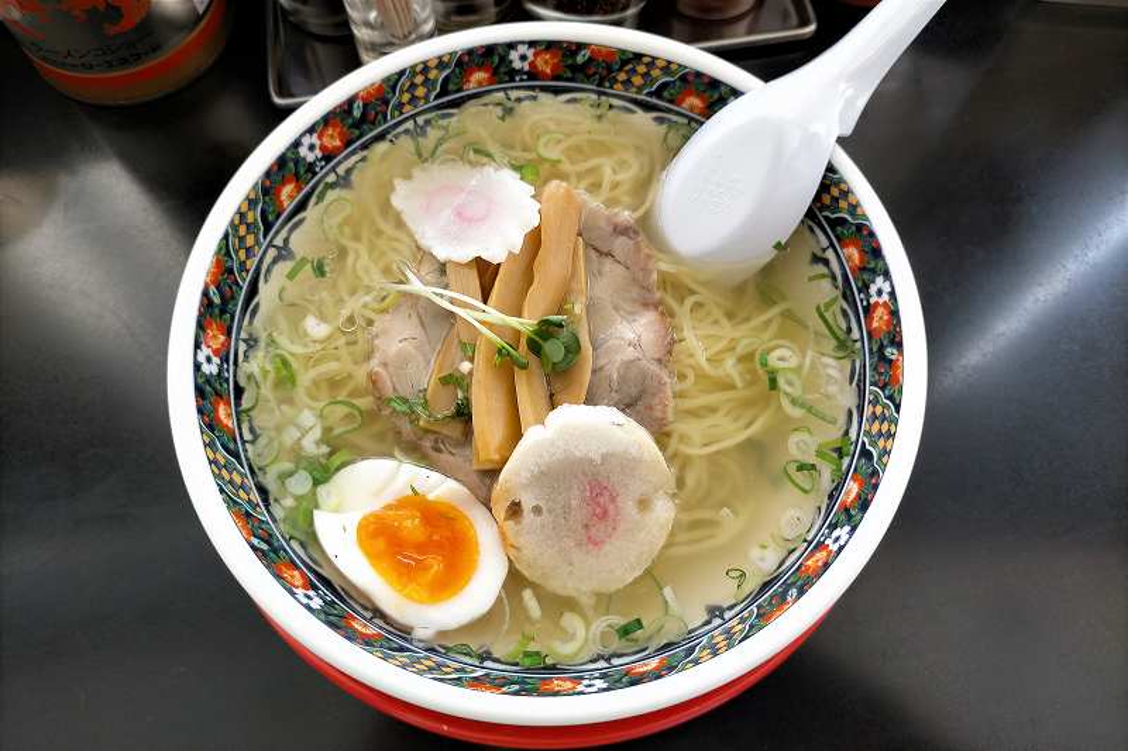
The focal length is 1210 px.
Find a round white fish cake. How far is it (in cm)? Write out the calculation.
Pixel: (584, 500)
Edges: (560, 593), (609, 407)
Size in pixels = √((609 - 560)² + (593 - 407)²) = 192 px
Physical size ≈ 5.4 cm
Depth = focal length × physical size / size in pixels = 1210 × 5.4 / 192 = 34.0 cm
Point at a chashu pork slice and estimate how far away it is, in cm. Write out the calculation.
Pixel: (612, 343)
Edges: (375, 396), (660, 309)
Size in pixels = √((660 - 375)² + (396 - 309)²) = 298 px
Physical size ≈ 9.2 cm
Depth = focal length × physical size / size in pixels = 1210 × 9.2 / 298 = 37.4 cm
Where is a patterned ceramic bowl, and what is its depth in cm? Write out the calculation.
Pixel: (501, 684)
Edges: (191, 261), (884, 520)
Size in pixels = √((884 - 191)² + (520 - 261)²) = 740 px
Physical size ≈ 20.6 cm
Depth = focal length × physical size / size in pixels = 1210 × 20.6 / 740 = 33.7 cm
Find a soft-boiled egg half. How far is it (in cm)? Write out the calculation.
Pixel: (412, 543)
Edges: (326, 483), (495, 599)
Size in pixels = √((495 - 326)² + (599 - 483)²) = 205 px
Physical size ≈ 5.8 cm
Depth = focal length × physical size / size in pixels = 1210 × 5.8 / 205 = 34.2 cm
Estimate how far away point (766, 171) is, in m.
0.36
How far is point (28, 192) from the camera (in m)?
0.45
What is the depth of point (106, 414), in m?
0.41
